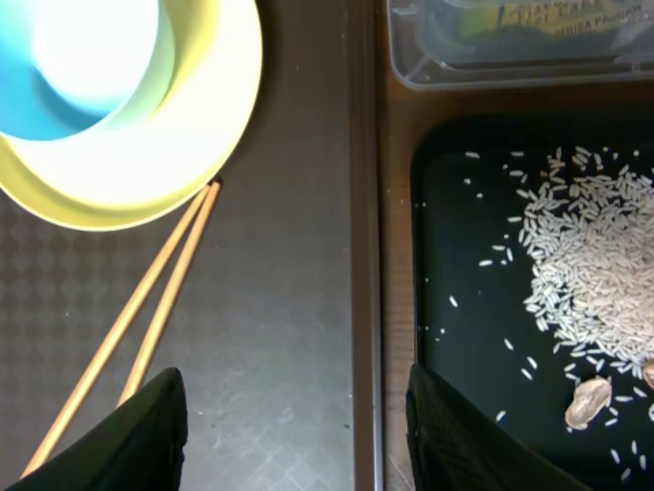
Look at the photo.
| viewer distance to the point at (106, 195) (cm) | 25 |
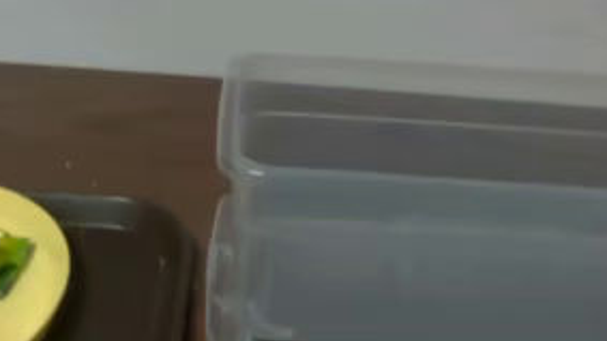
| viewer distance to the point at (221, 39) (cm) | 60 |
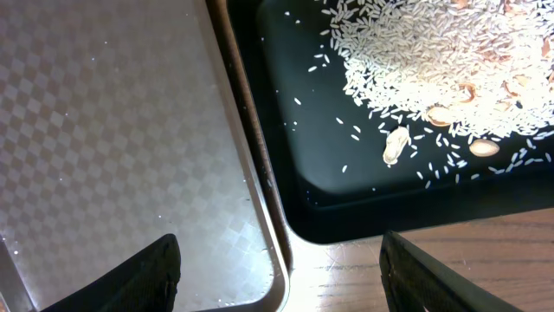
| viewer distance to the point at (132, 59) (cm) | 23 |
